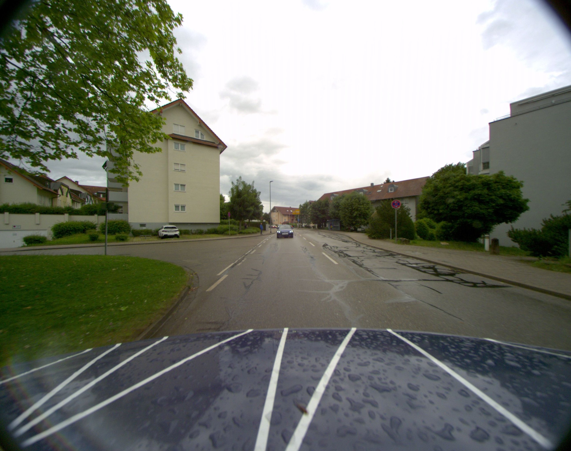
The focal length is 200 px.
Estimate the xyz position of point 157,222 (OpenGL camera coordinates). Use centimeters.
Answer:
(-1686, 63, -2617)

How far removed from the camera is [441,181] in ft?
44.8

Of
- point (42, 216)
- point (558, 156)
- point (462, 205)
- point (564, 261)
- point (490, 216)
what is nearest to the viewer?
point (564, 261)

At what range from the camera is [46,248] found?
1514 centimetres

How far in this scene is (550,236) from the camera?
24.8 feet

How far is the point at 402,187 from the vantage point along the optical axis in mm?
49249

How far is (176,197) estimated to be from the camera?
26975mm

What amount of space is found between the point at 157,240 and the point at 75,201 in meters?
50.2

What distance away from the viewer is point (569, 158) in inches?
611

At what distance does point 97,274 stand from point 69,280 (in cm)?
70

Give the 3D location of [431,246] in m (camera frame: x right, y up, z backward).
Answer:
(9.03, -1.20, -12.50)

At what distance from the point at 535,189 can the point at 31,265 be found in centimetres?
3052

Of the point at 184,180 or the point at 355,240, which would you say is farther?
the point at 184,180

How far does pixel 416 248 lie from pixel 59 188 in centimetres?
5951

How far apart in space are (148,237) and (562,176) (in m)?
39.0

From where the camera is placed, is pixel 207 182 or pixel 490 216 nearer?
pixel 490 216

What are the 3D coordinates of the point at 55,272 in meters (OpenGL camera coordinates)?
(-6.00, -1.15, -5.21)

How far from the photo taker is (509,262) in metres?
7.50

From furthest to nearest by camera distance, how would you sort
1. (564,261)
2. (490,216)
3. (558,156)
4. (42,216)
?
(42,216)
(558,156)
(490,216)
(564,261)

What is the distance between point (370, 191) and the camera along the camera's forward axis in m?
55.0

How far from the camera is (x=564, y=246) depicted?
6601 millimetres

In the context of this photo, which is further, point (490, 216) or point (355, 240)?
point (355, 240)

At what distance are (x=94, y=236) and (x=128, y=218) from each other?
7701 mm
